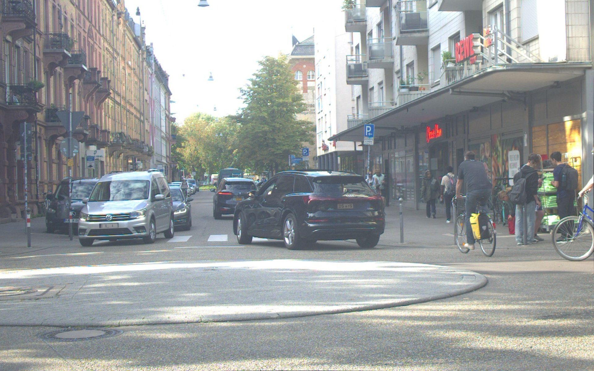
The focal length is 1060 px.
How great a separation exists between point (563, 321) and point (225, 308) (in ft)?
11.2

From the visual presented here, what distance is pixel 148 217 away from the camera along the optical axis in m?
25.2

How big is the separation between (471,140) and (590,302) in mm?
23527

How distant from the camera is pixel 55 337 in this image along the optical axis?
9666 millimetres

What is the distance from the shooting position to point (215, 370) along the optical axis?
7967 mm

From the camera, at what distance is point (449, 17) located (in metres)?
35.4

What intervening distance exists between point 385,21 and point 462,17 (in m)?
17.3

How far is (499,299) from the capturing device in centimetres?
1178

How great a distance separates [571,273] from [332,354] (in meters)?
6.94

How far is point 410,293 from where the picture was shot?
11.9 meters

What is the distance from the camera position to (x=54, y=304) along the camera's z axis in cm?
1155

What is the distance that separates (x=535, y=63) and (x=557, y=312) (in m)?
12.9

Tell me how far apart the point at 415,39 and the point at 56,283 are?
2627 centimetres

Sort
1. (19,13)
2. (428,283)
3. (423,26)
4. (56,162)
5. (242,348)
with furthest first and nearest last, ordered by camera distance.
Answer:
(56,162) > (19,13) > (423,26) > (428,283) > (242,348)

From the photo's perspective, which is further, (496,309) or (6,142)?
(6,142)

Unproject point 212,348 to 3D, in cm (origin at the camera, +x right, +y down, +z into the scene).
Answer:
(-69, 137, 879)

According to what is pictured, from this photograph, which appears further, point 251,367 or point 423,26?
point 423,26

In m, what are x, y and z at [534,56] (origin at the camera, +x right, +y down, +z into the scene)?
(5.37, -2.79, 23.74)

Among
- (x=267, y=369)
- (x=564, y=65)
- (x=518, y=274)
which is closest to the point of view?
(x=267, y=369)

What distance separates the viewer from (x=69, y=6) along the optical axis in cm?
5694

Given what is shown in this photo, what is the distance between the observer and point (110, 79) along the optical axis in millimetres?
67844

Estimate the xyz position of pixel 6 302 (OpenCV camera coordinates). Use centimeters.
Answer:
(-329, 136, 1208)

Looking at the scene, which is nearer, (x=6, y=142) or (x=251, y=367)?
(x=251, y=367)
